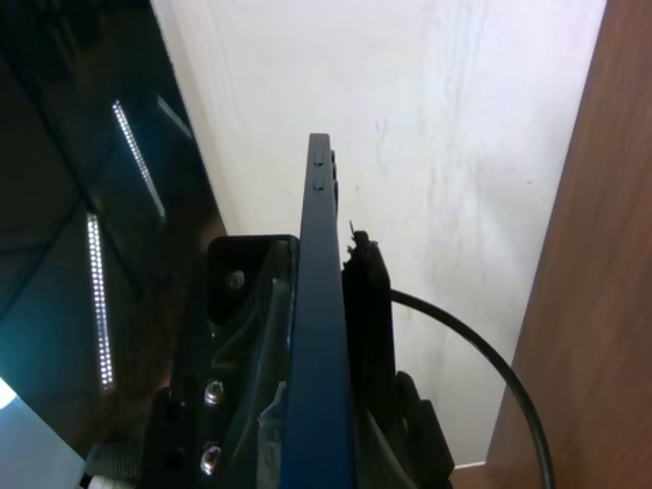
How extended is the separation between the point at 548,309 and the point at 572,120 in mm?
244

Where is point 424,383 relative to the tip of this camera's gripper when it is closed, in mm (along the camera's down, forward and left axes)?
(200, 647, -166)

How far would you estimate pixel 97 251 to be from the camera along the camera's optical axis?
0.583m

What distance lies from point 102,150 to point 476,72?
1.330 feet

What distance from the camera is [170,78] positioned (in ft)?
1.448

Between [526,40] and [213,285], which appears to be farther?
[526,40]

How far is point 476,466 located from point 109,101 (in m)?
0.967

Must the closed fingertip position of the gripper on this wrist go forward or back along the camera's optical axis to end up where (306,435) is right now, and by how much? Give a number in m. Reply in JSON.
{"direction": "back", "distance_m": 0.032}

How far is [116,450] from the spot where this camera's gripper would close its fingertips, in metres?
0.158

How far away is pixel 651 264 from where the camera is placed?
14.69 inches

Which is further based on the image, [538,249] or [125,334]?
[125,334]

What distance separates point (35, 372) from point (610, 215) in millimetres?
850

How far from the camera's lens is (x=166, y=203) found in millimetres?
537

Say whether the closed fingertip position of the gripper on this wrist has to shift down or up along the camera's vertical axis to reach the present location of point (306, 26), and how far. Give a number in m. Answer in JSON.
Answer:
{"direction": "up", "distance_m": 0.223}

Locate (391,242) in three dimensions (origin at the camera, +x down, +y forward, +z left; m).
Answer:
(-0.002, 0.541, -0.081)

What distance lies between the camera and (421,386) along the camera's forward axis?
2.440 feet

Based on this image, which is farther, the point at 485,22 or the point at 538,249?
the point at 538,249

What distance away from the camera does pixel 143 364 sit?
2.406 feet

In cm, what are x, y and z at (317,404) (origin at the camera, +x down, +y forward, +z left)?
(2.4, 6.7, 0.1)

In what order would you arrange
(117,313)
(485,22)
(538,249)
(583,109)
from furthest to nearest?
(117,313)
(538,249)
(583,109)
(485,22)

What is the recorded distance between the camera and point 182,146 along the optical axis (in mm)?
484

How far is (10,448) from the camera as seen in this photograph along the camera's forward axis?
133.1 cm

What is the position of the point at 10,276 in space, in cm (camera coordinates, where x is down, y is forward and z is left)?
(4.4, 59.9, 43.4)

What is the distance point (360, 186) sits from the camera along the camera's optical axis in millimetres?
488

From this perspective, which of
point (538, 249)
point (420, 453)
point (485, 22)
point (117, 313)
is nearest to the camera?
point (420, 453)

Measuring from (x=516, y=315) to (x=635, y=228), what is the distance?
0.284m

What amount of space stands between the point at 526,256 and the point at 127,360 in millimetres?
632
